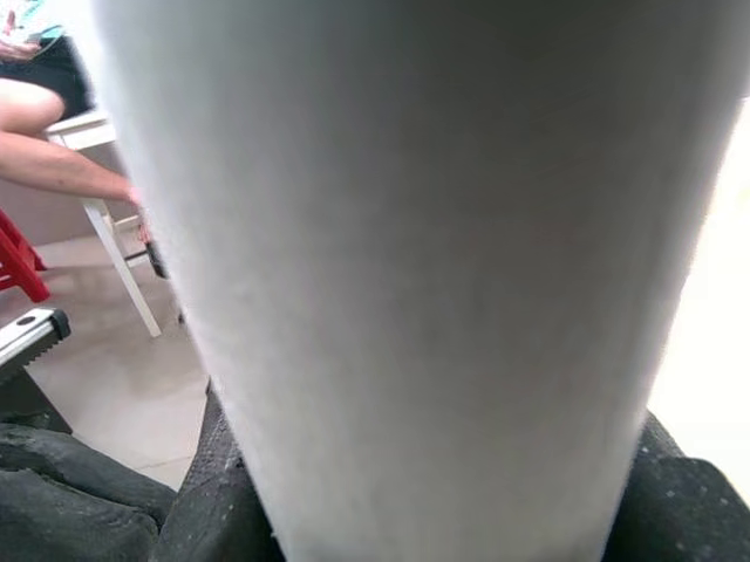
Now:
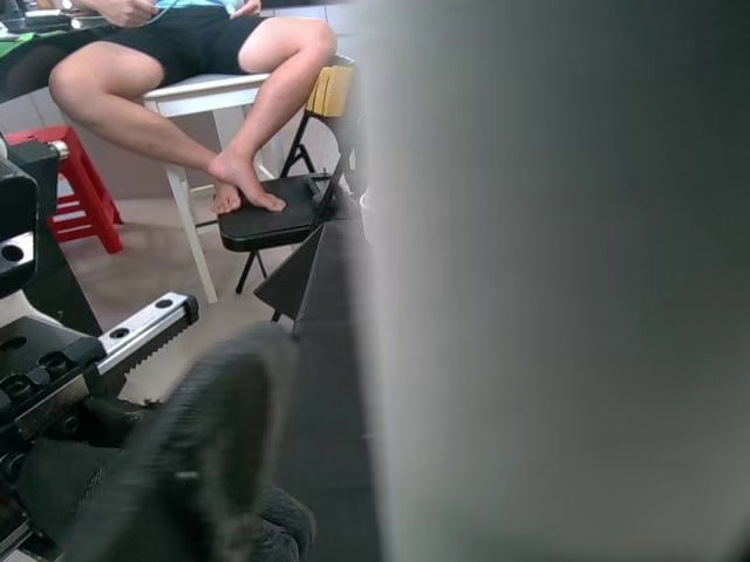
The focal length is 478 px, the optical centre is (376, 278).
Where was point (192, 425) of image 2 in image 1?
on the gripper
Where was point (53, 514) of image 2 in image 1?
out of view
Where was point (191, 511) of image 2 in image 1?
on the gripper
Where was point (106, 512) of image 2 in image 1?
on the gripper
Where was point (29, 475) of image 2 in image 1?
out of view
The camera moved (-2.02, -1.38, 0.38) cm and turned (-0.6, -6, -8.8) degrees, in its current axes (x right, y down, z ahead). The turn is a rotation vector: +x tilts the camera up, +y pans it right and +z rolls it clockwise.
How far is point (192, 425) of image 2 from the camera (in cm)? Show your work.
Same point in image 1: it moves with the camera, so can't triangulate
Depth by eye: about 6.2 cm
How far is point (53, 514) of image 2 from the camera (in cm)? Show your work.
Same point in image 1: out of view, so can't triangulate
Depth by eye: about 12.8 cm
